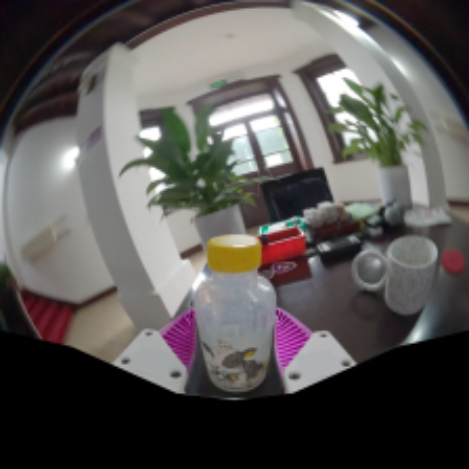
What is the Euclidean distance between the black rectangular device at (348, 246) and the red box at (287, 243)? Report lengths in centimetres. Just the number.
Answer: 15
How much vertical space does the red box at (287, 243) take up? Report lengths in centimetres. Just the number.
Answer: 6
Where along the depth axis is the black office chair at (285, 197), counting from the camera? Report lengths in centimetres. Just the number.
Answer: 98
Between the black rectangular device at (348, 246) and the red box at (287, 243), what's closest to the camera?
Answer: black rectangular device
